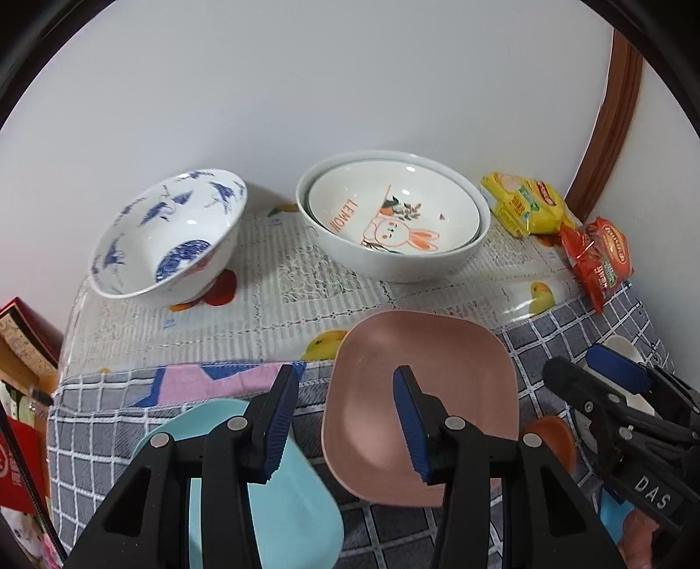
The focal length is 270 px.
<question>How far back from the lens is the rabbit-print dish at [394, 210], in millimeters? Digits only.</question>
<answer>312</answer>
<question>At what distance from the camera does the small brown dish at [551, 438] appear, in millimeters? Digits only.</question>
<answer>154</answer>
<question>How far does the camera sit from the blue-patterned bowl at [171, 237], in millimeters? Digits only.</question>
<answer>270</answer>
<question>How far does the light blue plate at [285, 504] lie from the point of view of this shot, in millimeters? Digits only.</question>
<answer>141</answer>
